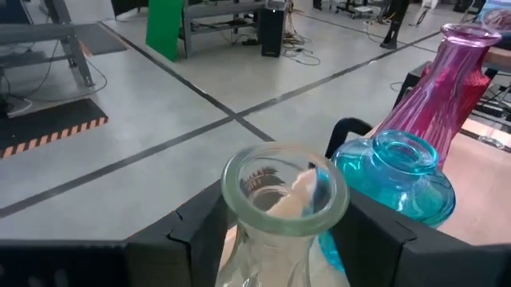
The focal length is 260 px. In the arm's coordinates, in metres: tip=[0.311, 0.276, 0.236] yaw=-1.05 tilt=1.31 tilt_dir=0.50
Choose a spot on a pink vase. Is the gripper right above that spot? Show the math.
Pink vase: pixel (429, 114)
Going straight down, the gripper lands at: (281, 190)
Gap right in the picture ≈ 0.123 m
Gap up in the picture ≈ 0.096 m
Picture right, in the arm's axes = (cos(yaw), sin(yaw)) = (cos(-1.05), sin(-1.05)) = (0.498, -0.867)
Picture up, in the arm's axes = (-sin(yaw), cos(yaw)) = (0.867, 0.498)
Move = gap right * picture right + gap up * picture up = 0.123 * (0.498, -0.867) + 0.096 * (0.867, 0.498) = (0.144, -0.059) m
Target = tip + move = (0.311, 0.276) + (0.144, -0.059) = (0.455, 0.217) m
Distance to move = sqrt(0.144^2 + (-0.059)^2) = 0.156 m
Lined up (within 0.02 m)? 0.156 >= 0.02, so no
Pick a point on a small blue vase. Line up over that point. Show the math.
Small blue vase: pixel (386, 163)
Going straight down, the gripper lands at: (281, 190)
Gap right in the picture ≈ 0.058 m
Gap up in the picture ≈ 0.027 m
Picture right, in the arm's axes = (cos(yaw), sin(yaw)) = (cos(-1.05), sin(-1.05)) = (0.498, -0.867)
Picture up, in the arm's axes = (-sin(yaw), cos(yaw)) = (0.867, 0.498)
Move = gap right * picture right + gap up * picture up = 0.058 * (0.498, -0.867) + 0.027 * (0.867, 0.498) = (0.052, -0.037) m
Target = tip + move = (0.311, 0.276) + (0.052, -0.037) = (0.363, 0.239) m
Distance to move = sqrt(0.052^2 + (-0.037)^2) = 0.064 m
Lined up already (within 0.02 m)? 0.064 >= 0.02, so no
